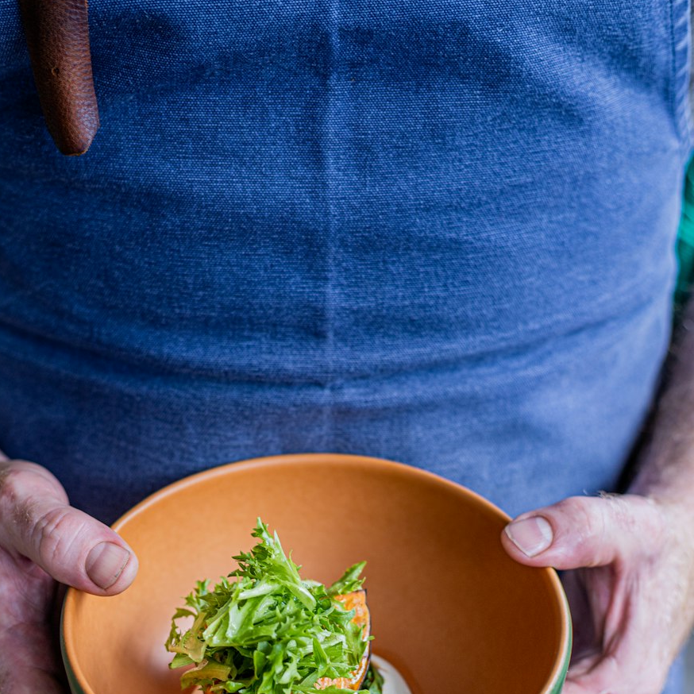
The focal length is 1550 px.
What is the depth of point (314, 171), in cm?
55.6
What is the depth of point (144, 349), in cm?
58.9
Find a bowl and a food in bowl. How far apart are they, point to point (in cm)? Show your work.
Bowl: at (419, 626), depth: about 61.0 cm
Food in bowl: at (288, 678), depth: about 54.0 cm
Difference in the image plane: about 5.3 cm
Depth difference = 61.0 - 54.0 = 7.0 cm
Straight-line distance = sqrt(difference in the image plane^2 + depth difference^2) = sqrt(5.3^2 + 7.0^2) = 8.8 cm
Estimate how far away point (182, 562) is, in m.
0.604
